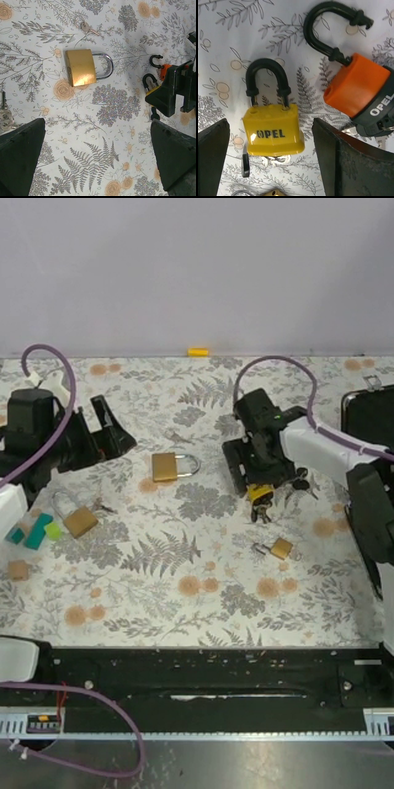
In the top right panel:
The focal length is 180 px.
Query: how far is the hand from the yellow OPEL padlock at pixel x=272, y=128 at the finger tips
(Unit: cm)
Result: 1.3
